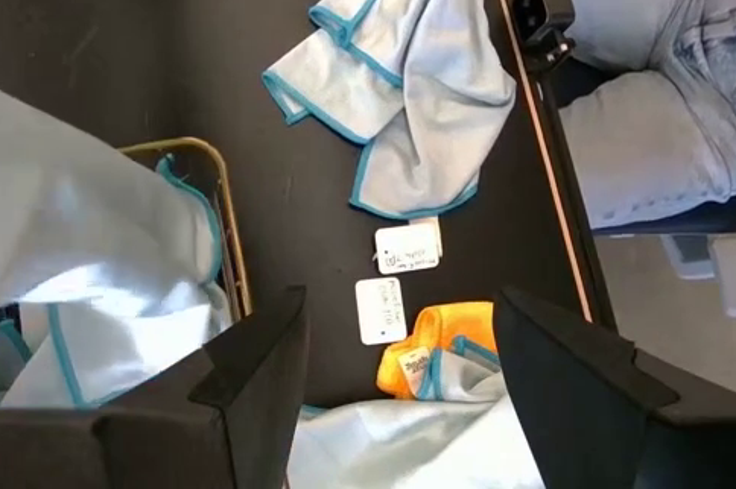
How far should the jaws open to grab the small white tag at 379,290?
(A) 2.0 cm (B) 3.3 cm (C) 1.2 cm (D) 5.6 cm
-> B
How long is the small white tag at 379,290 please?
(A) 0.7 cm (B) 2.5 cm (C) 1.3 cm (D) 5.0 cm
-> D
The small white tag at 379,290 — depth?
(A) 38.9 cm (B) 69.6 cm
-> A
What distance separates the orange cloth at 456,319 from the camera?
(A) 37.0 cm (B) 77.6 cm (C) 162.8 cm (D) 17.7 cm
-> A
